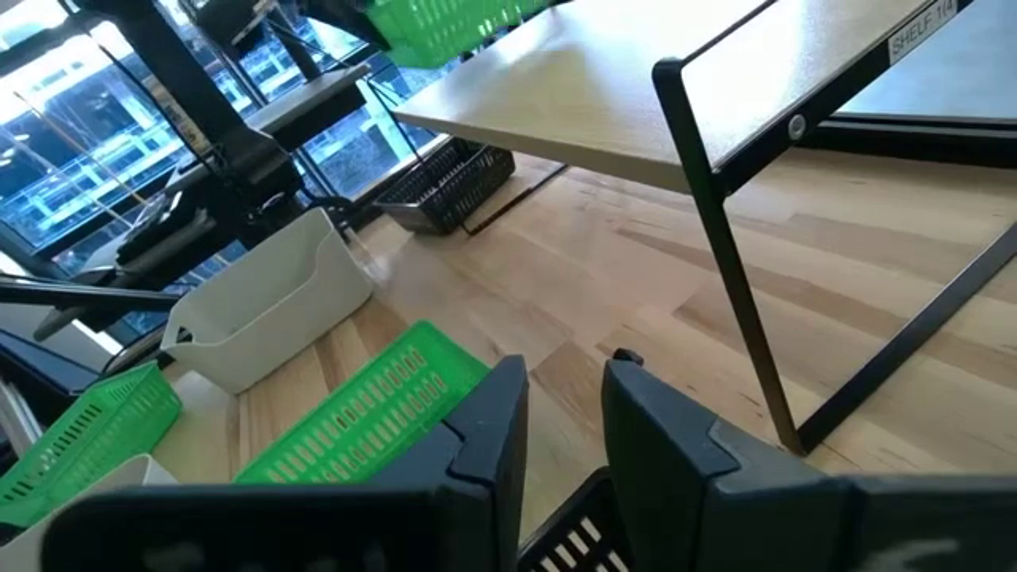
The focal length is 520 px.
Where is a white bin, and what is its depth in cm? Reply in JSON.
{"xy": [297, 261], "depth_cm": 62.4}
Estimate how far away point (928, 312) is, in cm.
25.1
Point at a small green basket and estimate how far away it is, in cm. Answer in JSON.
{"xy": [433, 29], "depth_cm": 36.6}
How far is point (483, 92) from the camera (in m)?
0.362
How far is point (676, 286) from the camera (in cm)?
34.9
